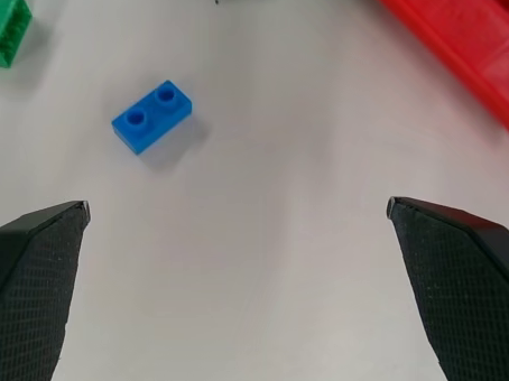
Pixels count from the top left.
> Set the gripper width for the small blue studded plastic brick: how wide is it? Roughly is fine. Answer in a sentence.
It measures about 2cm.
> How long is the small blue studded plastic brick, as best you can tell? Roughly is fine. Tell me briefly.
Around 3cm, longest side.
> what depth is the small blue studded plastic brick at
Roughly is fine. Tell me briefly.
Roughly 18cm from the viewpoint.
